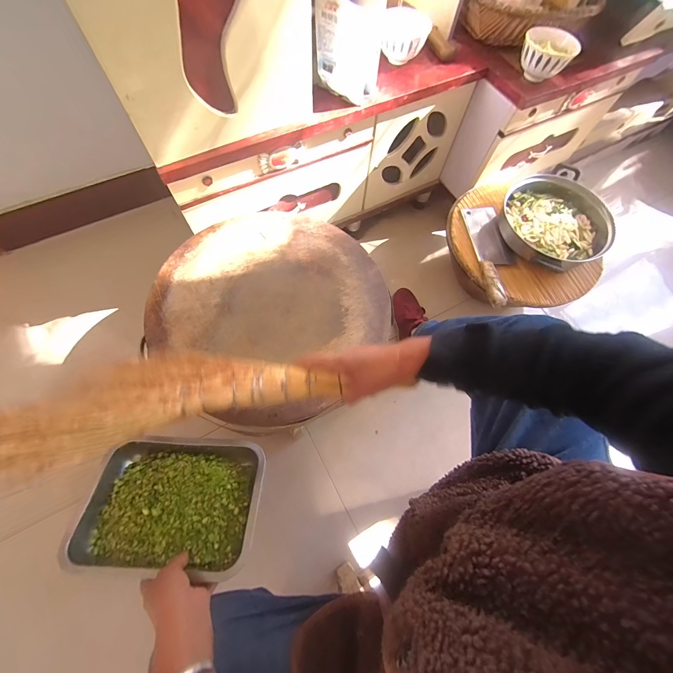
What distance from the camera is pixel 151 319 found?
0.58 metres

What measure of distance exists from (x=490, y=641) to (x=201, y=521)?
41.9 centimetres

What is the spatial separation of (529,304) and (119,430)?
2.748 ft

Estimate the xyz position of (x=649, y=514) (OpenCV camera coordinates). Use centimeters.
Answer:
(15.0, 8.5, 14.8)

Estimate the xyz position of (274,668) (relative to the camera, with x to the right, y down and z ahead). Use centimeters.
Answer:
(-6.8, 36.7, 34.2)

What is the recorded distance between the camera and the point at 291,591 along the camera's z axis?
0.65 metres

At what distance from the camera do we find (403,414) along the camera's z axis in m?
0.81

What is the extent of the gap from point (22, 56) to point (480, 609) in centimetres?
129.2

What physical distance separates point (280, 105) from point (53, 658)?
1.30 metres

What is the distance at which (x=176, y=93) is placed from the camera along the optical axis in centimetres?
47.3

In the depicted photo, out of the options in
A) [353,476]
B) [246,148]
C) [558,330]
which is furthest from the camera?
[353,476]

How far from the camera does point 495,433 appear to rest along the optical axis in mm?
446

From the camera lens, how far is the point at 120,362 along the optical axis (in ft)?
3.13

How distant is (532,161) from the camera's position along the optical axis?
96.3 centimetres

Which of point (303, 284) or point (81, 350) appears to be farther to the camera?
point (81, 350)

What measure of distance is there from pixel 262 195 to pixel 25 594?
1094mm

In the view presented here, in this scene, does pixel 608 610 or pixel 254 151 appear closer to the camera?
pixel 608 610

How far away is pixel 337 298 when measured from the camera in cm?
63.8

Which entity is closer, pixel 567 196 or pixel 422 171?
pixel 567 196

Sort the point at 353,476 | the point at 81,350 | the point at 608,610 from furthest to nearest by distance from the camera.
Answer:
the point at 81,350, the point at 353,476, the point at 608,610

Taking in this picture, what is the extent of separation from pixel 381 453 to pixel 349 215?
2.245 ft

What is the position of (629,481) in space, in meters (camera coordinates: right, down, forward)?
(0.157, 0.077, 0.165)

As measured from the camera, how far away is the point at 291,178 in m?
0.72
